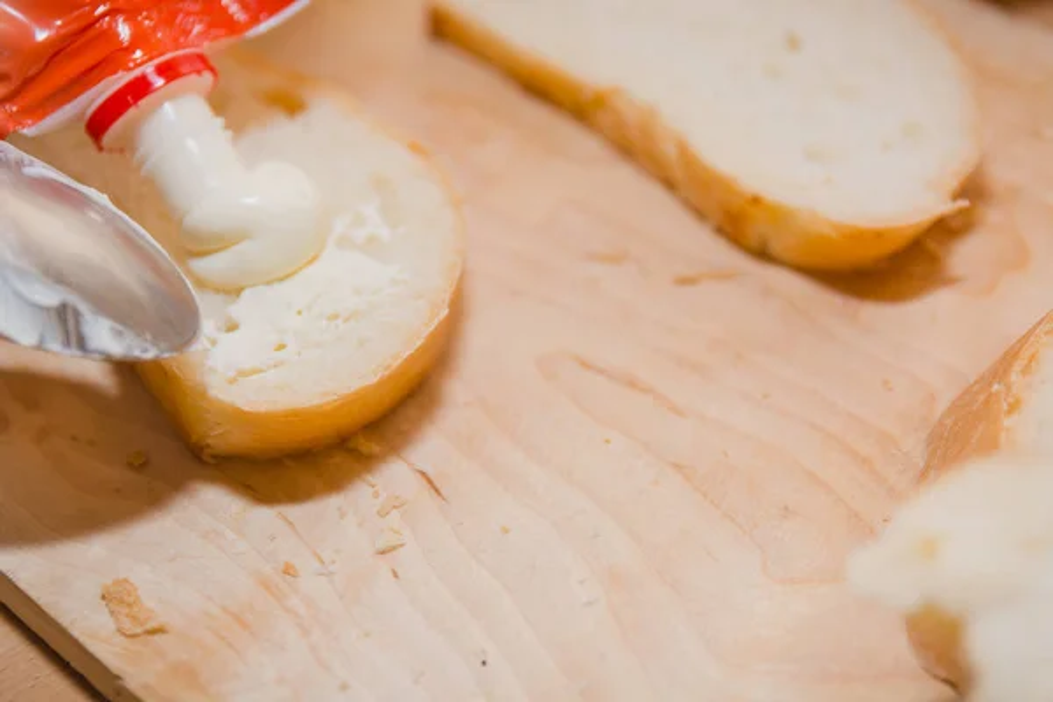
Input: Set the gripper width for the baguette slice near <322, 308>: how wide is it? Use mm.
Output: 70mm.
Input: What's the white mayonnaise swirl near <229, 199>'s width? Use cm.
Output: 2.3cm.
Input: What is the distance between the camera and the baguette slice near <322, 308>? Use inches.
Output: 11.7in.
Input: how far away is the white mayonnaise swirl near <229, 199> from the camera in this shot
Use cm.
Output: 28.7cm.
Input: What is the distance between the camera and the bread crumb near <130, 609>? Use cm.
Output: 27.8cm.
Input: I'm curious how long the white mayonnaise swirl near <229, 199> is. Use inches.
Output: 1.5in.
